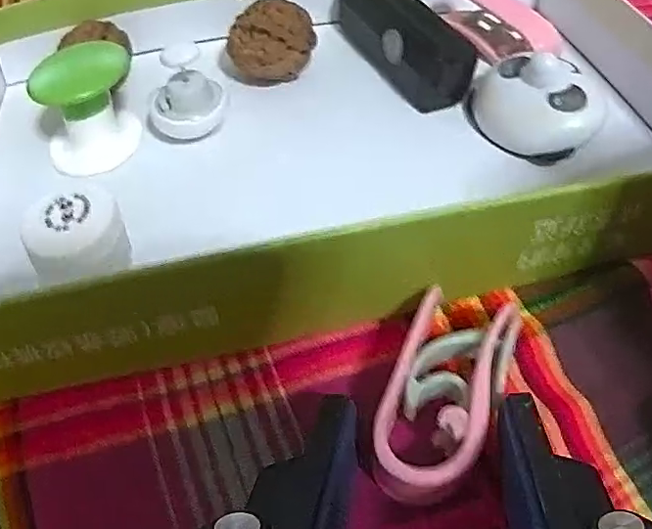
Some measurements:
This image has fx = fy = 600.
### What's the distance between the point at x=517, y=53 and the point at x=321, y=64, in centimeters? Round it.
Approximately 7 cm

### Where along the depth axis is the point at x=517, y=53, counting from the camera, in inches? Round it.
Approximately 8 in

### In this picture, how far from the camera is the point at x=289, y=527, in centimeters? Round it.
Approximately 8 cm

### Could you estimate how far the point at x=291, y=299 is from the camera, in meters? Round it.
Approximately 0.13 m

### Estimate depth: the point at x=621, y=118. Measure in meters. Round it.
Approximately 0.20 m

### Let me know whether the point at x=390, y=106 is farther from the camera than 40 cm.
Nope

